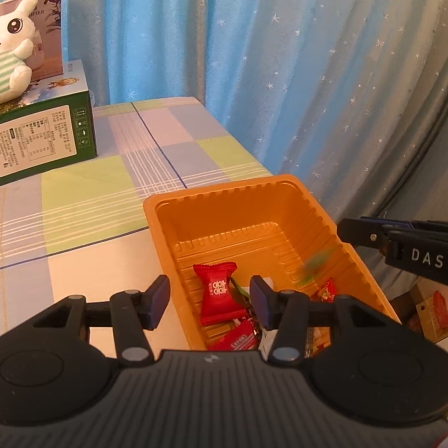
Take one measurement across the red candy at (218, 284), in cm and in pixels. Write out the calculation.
Real span ≈ 6.2 cm
Endpoints: (216, 264), (224, 321)
Span in the image = sqrt((224 - 216)^2 + (321 - 264)^2) = 58 px
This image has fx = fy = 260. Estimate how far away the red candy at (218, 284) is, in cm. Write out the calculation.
Distance from the camera = focal length * real span / span in the image = 260 * 6.2 / 58 = 27.8 cm
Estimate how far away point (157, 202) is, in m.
0.284
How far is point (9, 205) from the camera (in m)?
0.317
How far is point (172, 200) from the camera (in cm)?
29.2
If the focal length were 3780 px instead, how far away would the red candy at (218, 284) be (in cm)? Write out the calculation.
Distance from the camera = focal length * real span / span in the image = 3780 * 6.2 / 58 = 404.1 cm
